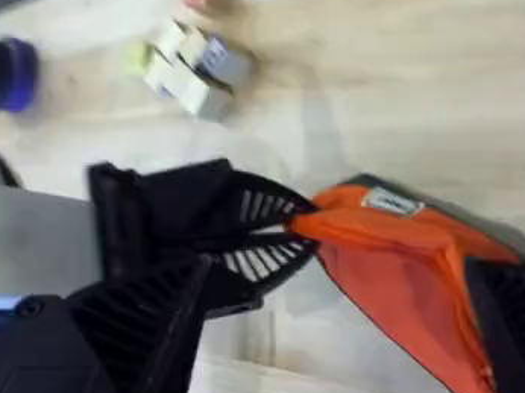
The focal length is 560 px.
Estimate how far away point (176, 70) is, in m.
0.512
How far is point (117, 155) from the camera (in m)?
0.607
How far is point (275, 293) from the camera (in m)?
0.465
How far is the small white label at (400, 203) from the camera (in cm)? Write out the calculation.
True size ≈ 3.7 cm
Edges: (366, 194), (420, 209)
Size in the image = sqrt((420 - 366)^2 + (209 - 194)^2) = 56 px
Depth = focal length * true size / size in the image = 560 * 3.7 / 56 = 37.0 cm
